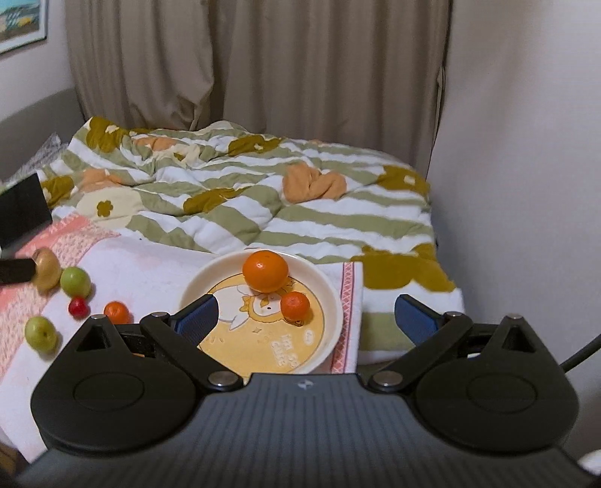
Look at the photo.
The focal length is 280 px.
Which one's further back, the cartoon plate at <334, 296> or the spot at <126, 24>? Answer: The spot at <126, 24> lies farther out.
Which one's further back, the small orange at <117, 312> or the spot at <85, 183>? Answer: The spot at <85, 183> lies farther out.
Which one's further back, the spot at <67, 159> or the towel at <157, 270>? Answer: The spot at <67, 159> lies farther out.
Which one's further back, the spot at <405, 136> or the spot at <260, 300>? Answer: The spot at <405, 136> lies farther out.
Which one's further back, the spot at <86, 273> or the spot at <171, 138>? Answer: The spot at <171, 138> lies farther out.
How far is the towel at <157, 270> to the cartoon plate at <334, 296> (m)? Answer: My estimate is 0.267 metres.
